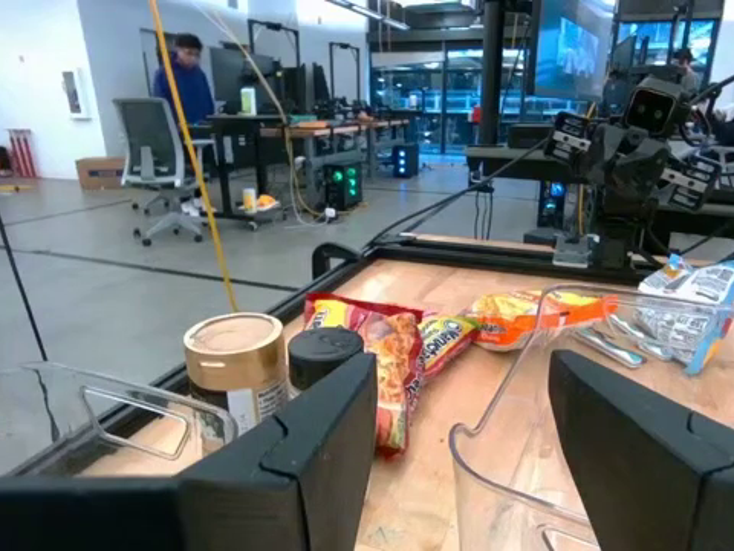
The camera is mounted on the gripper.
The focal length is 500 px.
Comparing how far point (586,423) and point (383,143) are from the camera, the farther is point (383,143).
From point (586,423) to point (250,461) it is 57 millimetres.
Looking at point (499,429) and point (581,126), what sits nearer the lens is point (499,429).
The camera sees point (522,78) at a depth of 1106 millimetres.
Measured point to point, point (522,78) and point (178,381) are 999 millimetres apart.
